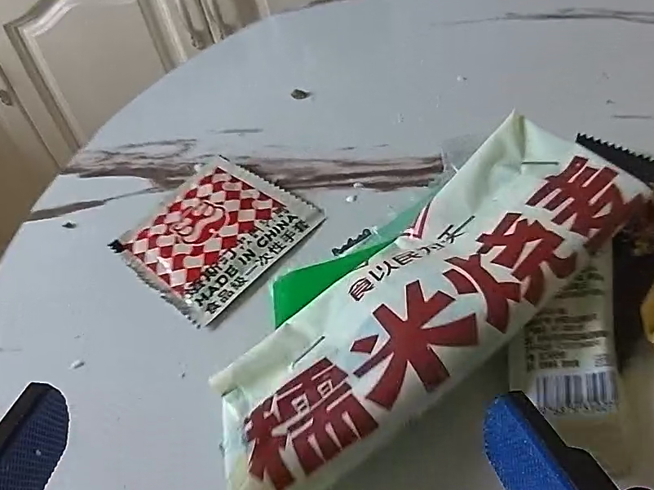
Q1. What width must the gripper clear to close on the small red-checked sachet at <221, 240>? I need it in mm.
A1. 67 mm.

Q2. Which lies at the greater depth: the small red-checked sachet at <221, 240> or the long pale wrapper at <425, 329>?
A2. The small red-checked sachet.

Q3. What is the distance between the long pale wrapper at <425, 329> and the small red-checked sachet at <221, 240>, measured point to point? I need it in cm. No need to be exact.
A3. 10 cm.

